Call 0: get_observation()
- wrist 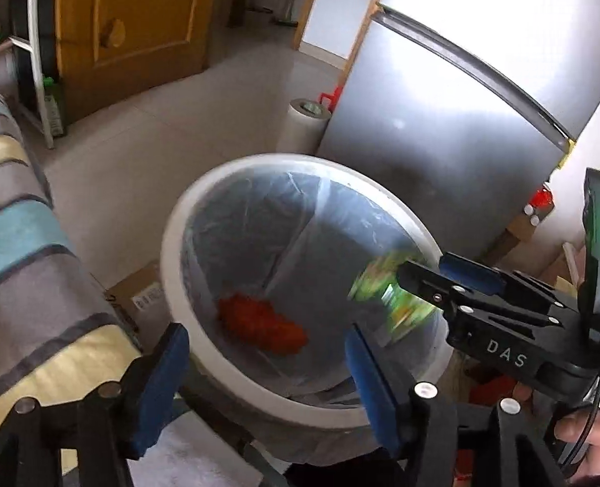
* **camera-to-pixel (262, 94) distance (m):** 1.430
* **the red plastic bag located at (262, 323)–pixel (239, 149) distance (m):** 0.863
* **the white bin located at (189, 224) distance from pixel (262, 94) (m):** 1.422
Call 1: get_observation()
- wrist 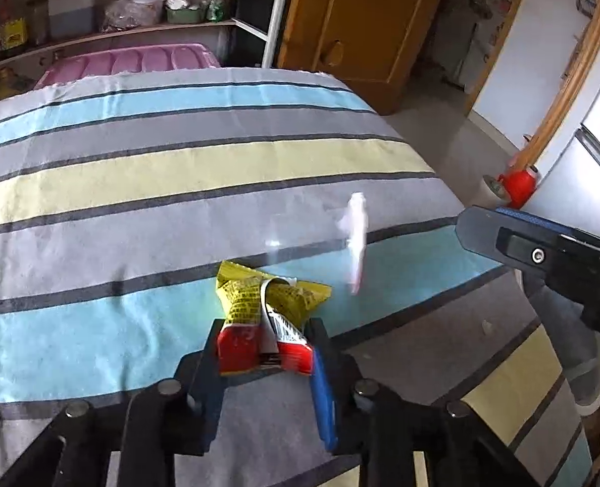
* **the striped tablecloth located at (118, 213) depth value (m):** 0.147
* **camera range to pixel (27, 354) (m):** 0.088
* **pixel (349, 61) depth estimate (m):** 1.158
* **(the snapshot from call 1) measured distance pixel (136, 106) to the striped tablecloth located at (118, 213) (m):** 0.126
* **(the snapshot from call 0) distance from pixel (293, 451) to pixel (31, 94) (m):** 1.309
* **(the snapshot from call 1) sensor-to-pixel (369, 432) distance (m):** 0.065
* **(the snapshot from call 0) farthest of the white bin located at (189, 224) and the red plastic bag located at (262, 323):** red plastic bag
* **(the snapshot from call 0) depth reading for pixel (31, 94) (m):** 0.715
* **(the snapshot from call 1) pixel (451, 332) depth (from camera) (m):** 0.155
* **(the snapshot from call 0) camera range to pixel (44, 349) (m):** 0.094
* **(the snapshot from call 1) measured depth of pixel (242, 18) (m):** 0.935
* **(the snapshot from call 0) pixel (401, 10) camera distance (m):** 0.453
